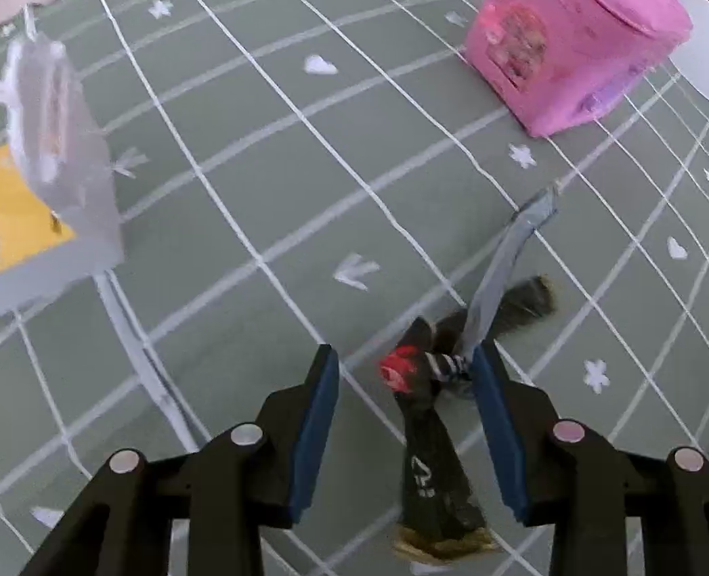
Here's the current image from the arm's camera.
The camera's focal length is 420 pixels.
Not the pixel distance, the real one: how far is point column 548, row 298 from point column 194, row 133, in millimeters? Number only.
161

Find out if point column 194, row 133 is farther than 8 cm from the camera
yes

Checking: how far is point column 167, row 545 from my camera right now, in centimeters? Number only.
6.7

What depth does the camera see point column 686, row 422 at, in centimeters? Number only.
14.7

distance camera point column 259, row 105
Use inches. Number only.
6.5

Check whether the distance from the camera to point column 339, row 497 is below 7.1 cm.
no

